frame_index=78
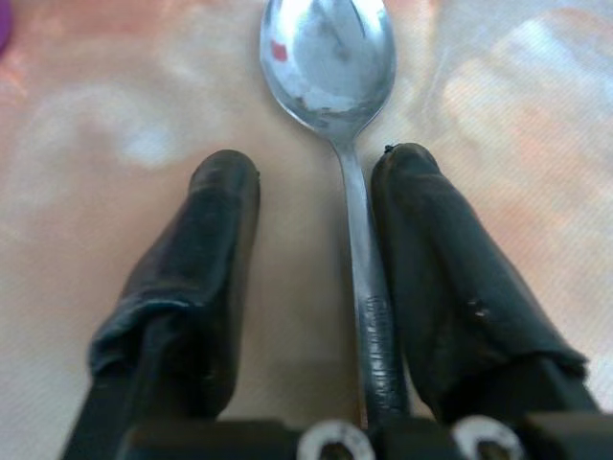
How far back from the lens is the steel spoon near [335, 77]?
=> The steel spoon near [335, 77] sits 0.110 m from the camera.
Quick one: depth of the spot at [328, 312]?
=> The depth of the spot at [328, 312] is 0.089 m.
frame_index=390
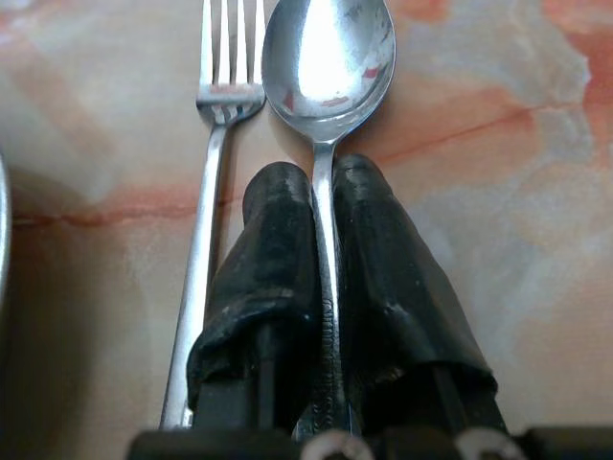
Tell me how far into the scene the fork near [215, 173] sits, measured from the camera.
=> The fork near [215, 173] is at a depth of 0.107 m.
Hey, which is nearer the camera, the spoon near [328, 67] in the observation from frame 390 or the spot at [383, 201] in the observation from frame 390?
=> In the comparison between the spoon near [328, 67] in the observation from frame 390 and the spot at [383, 201] in the observation from frame 390, the closer to the camera is the spot at [383, 201] in the observation from frame 390.
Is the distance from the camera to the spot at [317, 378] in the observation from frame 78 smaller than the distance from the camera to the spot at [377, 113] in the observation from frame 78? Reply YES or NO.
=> YES.
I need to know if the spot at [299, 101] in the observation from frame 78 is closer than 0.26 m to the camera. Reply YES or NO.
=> YES.
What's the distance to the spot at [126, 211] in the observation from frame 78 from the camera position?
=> Measured from the camera, the spot at [126, 211] in the observation from frame 78 is 0.102 m away.
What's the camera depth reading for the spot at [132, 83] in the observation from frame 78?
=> The distance between the lens and the spot at [132, 83] in the observation from frame 78 is 0.116 m.
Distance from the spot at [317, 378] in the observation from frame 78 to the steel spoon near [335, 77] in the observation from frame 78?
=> The 3D distance between the steel spoon near [335, 77] in the observation from frame 78 and the spot at [317, 378] in the observation from frame 78 comes to 0.081 m.
